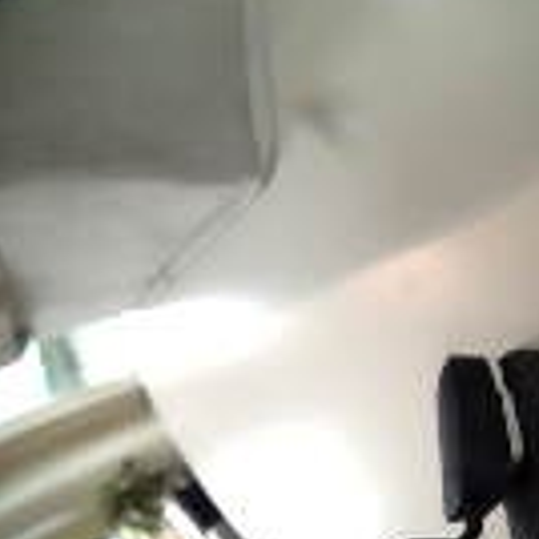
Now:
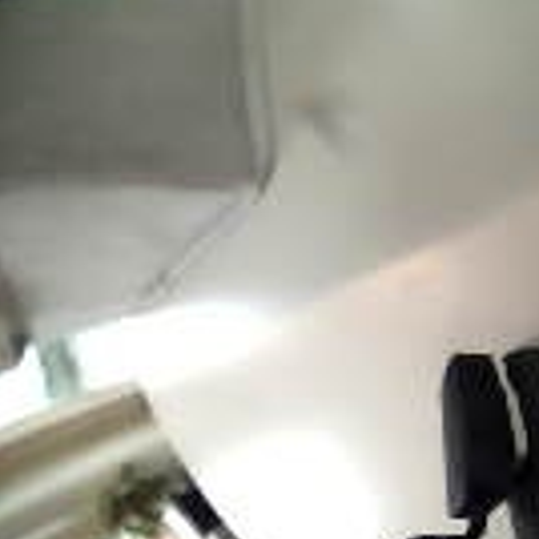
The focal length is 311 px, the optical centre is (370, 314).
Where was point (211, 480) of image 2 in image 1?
[211, 476]
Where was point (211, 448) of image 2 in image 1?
[211, 444]
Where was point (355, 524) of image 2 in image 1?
[360, 522]
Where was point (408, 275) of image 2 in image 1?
moved
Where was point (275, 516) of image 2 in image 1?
[277, 513]
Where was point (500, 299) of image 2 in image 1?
moved
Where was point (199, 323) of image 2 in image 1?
[199, 315]
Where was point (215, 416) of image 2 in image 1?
[215, 410]
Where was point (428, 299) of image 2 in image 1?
moved
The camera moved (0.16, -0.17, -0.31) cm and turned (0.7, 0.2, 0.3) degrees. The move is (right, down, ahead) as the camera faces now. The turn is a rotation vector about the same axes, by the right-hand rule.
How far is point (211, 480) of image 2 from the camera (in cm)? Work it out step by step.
Same point in image 1: (211, 476)
Lens distortion: too large to triangulate
Depth by eye ≈ 15.7 cm
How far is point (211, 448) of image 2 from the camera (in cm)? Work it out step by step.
Same point in image 1: (211, 444)
Lens distortion: too large to triangulate
Depth by eye ≈ 14.2 cm
